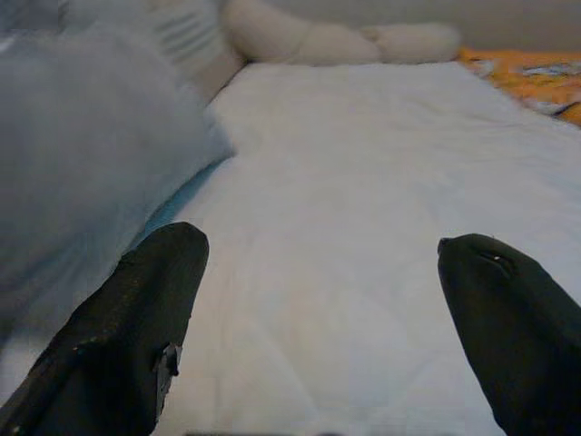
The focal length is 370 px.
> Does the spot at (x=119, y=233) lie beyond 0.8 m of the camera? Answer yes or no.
No.
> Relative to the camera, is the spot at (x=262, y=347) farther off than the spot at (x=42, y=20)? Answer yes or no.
No.
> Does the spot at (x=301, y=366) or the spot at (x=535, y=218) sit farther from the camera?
The spot at (x=535, y=218).
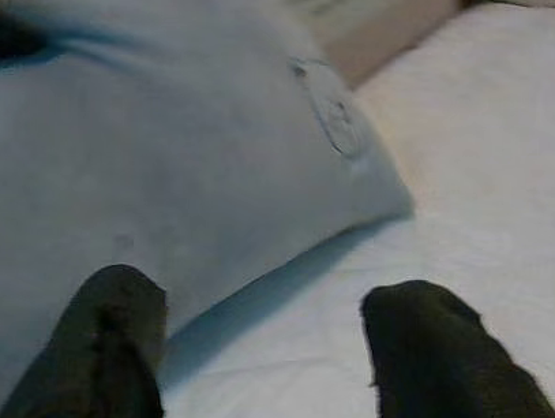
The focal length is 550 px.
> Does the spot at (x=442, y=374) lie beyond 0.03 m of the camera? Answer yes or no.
Yes.
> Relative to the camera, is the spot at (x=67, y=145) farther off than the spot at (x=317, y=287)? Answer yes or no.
No.
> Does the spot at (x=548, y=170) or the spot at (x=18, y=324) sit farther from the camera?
The spot at (x=548, y=170).
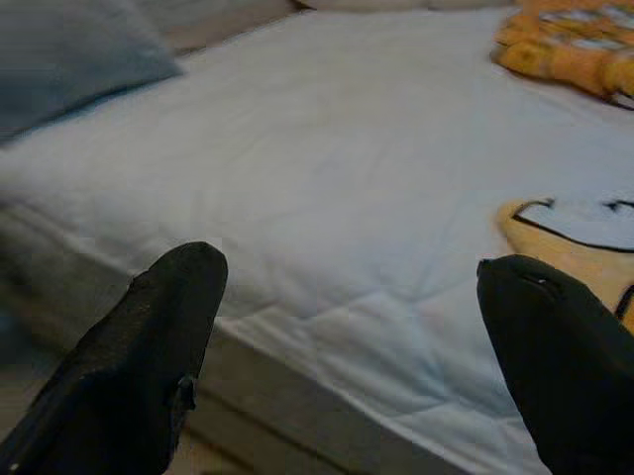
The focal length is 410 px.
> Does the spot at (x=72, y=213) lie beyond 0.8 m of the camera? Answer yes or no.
No.
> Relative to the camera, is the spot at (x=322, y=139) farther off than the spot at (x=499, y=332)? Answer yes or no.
Yes.
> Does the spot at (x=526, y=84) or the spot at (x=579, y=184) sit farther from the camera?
The spot at (x=526, y=84).
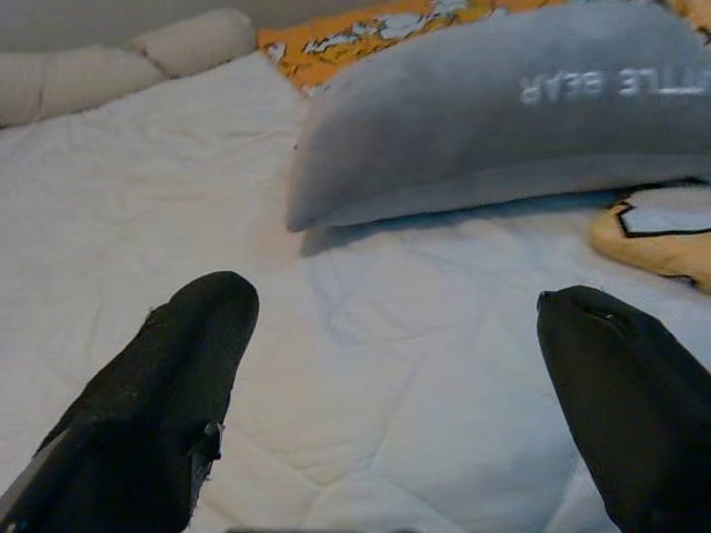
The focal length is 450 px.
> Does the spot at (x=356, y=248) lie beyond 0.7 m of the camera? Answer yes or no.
No.
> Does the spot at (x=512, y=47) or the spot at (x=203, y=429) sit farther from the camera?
The spot at (x=512, y=47).
